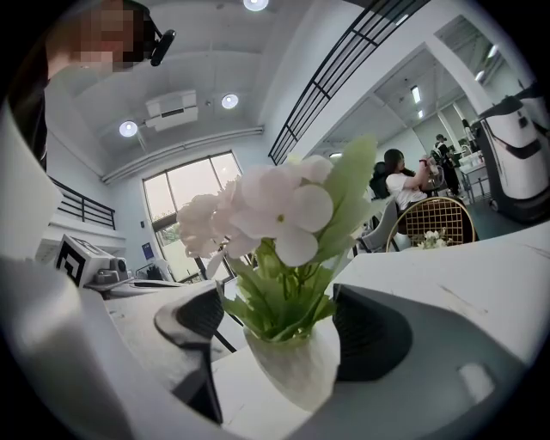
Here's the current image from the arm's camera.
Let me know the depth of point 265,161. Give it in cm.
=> Roughly 476.4 cm.
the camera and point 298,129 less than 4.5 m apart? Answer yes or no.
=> Yes.
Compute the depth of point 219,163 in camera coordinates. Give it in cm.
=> Roughly 448.2 cm.
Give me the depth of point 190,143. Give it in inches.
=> Roughly 142.3 in.
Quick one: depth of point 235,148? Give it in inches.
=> Roughly 176.0 in.
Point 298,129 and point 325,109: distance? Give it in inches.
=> Roughly 44.1 in.
